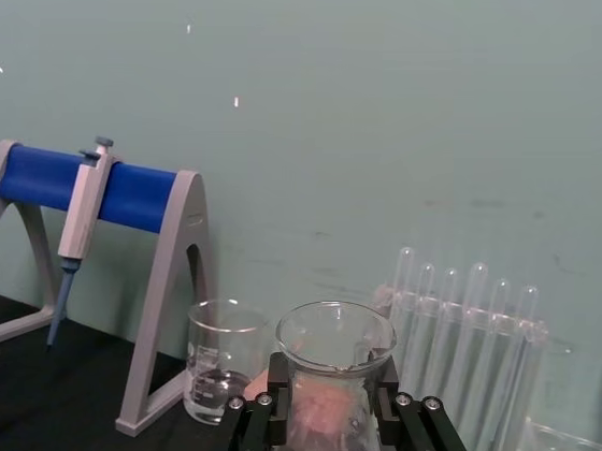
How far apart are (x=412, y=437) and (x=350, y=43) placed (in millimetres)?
427

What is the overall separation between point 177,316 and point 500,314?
415 millimetres

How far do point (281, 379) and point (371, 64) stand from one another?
39.3 centimetres

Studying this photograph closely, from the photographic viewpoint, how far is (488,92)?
1.362 ft

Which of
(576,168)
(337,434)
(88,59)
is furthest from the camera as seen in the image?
(88,59)

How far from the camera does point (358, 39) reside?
1.501ft

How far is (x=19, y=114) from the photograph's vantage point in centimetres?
66.6

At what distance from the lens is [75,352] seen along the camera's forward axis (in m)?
0.578

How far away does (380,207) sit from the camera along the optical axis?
0.470 metres

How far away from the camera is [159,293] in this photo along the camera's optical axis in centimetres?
44.0

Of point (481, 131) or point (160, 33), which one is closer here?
point (481, 131)

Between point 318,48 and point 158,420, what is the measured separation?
44.8 cm

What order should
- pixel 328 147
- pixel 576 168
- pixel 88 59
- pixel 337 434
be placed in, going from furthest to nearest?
pixel 88 59 > pixel 328 147 > pixel 576 168 > pixel 337 434

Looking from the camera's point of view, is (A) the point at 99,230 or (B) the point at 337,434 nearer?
(B) the point at 337,434

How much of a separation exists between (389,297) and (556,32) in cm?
29.9

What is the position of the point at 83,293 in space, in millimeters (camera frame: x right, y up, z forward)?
(-336, -106, 657)

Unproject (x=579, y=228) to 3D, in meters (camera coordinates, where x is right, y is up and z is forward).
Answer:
(0.269, -0.003, 0.398)

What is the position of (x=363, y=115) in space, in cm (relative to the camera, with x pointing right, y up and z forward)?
(6.9, 12.1, 46.4)

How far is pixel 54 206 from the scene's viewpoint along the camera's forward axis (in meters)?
0.507

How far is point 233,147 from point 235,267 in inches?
6.05

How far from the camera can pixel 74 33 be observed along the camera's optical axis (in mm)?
607

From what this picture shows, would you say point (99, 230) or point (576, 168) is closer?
point (576, 168)

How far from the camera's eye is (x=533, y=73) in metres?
0.399
